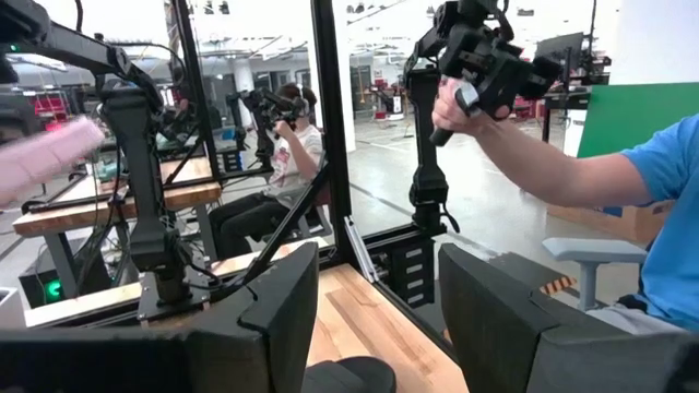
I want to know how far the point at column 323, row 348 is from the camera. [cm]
55.9cm

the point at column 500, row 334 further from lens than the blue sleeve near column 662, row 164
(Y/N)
N

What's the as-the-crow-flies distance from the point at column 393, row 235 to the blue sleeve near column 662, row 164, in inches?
21.6in

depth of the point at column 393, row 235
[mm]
910mm

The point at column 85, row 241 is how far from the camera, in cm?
182.7cm

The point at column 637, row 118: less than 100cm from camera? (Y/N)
N

